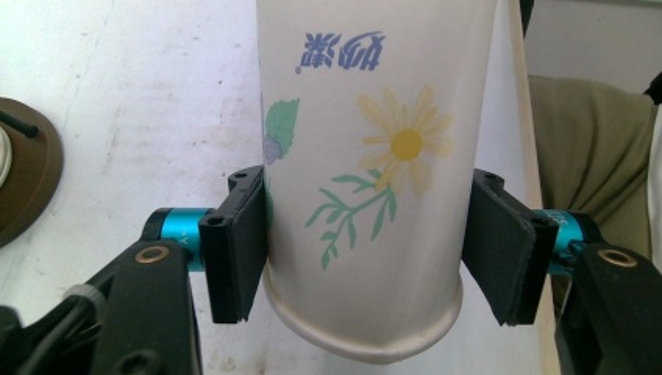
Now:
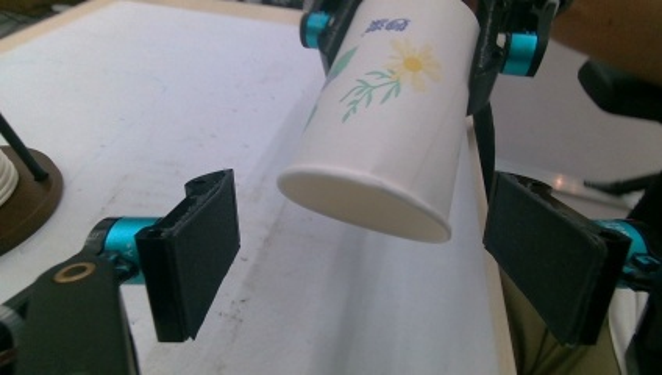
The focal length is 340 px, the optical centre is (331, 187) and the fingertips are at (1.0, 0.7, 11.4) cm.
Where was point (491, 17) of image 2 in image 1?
out of view
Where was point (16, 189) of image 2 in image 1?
[14, 153]
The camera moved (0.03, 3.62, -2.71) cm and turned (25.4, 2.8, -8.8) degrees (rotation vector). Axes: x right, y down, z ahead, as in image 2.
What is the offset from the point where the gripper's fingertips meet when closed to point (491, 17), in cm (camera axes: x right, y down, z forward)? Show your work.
Same point in image 1: out of view, so can't triangulate
Estimated depth ≈ 12.4 cm
Right of the camera = (x - centre x) · depth / focal length = (491 - 331) · 12.4 / 340 = 5.8 cm
Down from the camera = (y - centre y) · depth / focal length = (17 - 187) · 12.4 / 340 = -6.2 cm
Offset = (right, down, depth) - fingertips = (5.8, -6.2, 12.4) - (1.0, 0.7, 11.4) = (4.8, -6.9, 1.0) cm
If I closed now, would that point be between the fingertips? no
